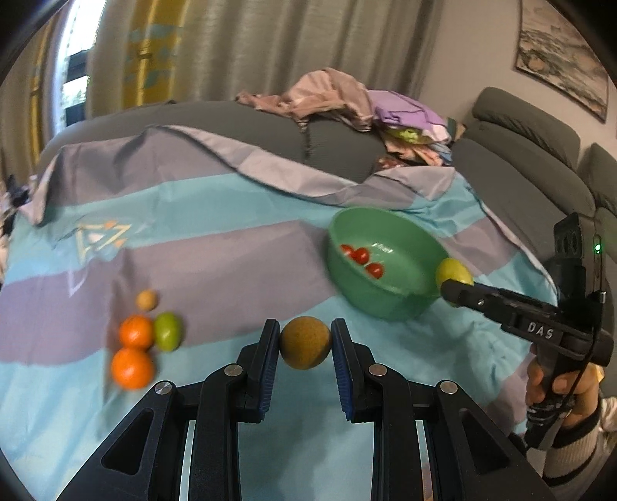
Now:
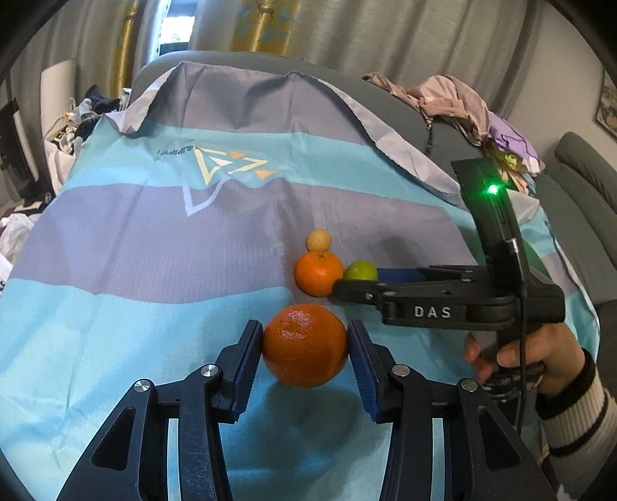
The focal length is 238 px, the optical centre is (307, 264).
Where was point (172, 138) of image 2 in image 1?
[69, 218]
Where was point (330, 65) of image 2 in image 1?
[216, 91]
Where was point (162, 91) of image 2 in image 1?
[53, 178]
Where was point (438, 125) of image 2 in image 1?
[315, 124]
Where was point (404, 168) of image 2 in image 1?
[271, 184]
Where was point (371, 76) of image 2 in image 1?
[239, 96]
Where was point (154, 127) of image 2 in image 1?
[55, 211]
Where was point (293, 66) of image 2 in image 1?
[152, 117]
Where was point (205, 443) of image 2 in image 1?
on the gripper
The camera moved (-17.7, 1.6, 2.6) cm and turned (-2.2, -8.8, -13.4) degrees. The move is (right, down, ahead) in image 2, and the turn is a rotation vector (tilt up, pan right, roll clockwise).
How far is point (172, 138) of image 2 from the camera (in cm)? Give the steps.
Match in image 1: (69, 218)
Lens distortion: too large to triangulate
Estimated depth ≈ 35.6 cm
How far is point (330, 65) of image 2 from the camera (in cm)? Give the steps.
Match in image 1: (216, 91)
Lens distortion: too large to triangulate
Estimated depth ≈ 70.4 cm
